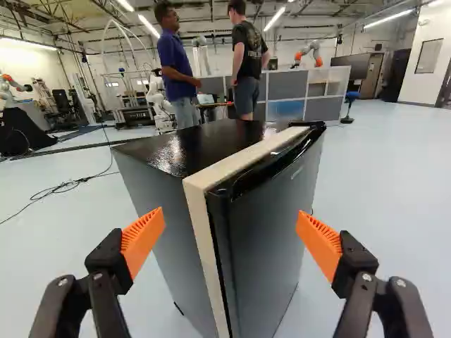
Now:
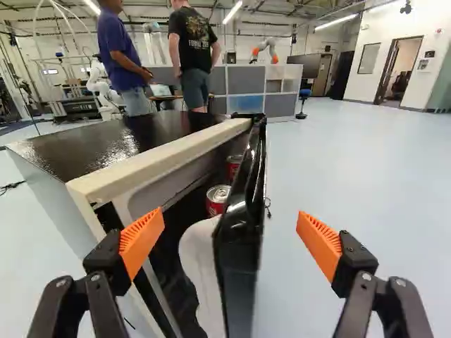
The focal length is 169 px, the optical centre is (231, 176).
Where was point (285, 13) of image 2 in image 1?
[330, 13]
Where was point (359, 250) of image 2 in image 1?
on the gripper
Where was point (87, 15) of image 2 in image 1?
[143, 34]
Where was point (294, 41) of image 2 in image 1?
[339, 42]
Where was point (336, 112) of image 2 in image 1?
[389, 116]
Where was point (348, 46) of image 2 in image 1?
[403, 44]
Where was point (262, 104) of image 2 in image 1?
[303, 109]
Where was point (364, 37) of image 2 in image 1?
[423, 33]
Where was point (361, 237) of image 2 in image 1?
[421, 259]
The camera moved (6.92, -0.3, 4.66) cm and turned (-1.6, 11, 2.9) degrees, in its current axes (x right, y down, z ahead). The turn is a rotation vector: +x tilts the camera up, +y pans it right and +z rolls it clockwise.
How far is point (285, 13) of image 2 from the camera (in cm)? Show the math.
Match in image 1: (330, 13)
Lens distortion: too large to triangulate
Depth by eye ≈ 693.7 cm
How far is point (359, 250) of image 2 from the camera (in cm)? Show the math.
Match in image 1: it moves with the camera, so can't triangulate
Depth by eye ≈ 11.6 cm
